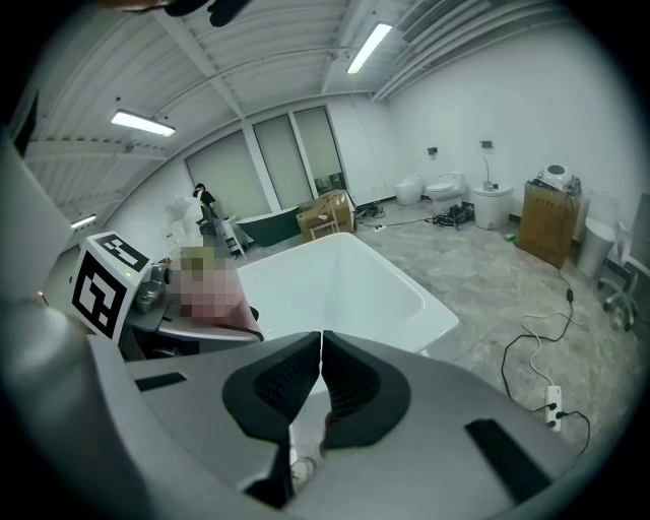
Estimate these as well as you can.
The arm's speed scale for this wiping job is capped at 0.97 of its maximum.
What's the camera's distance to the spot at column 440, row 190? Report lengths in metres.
It's roughly 1.92 m from the lens.

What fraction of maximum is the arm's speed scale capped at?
0.97 of its maximum

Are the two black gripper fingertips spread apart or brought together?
The black fingertips are brought together, with their tips nearly touching.

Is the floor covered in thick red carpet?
No, the floor is a grey, hard, marbled surface.

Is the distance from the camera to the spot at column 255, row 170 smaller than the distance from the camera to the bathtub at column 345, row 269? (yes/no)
no

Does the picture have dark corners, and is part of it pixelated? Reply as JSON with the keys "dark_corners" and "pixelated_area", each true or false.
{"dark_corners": true, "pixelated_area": true}

